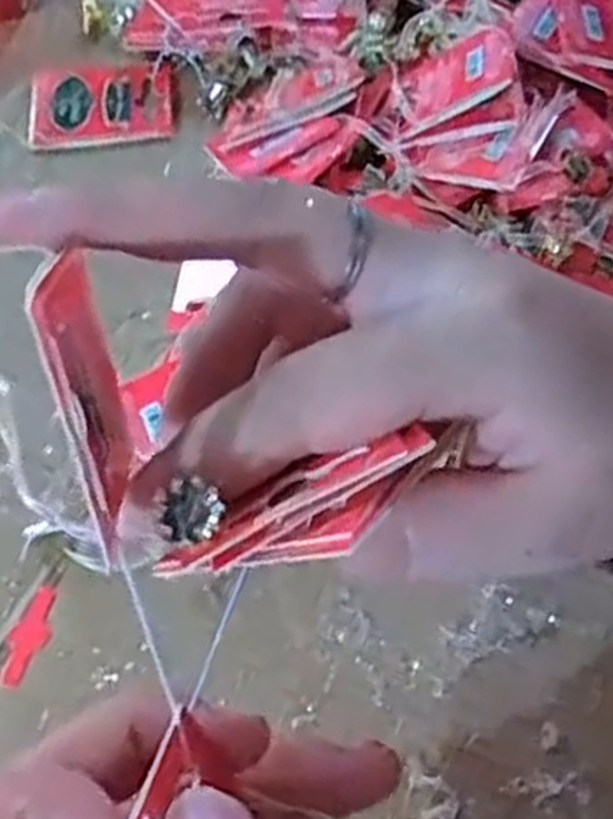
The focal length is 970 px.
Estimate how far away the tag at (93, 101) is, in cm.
42.7
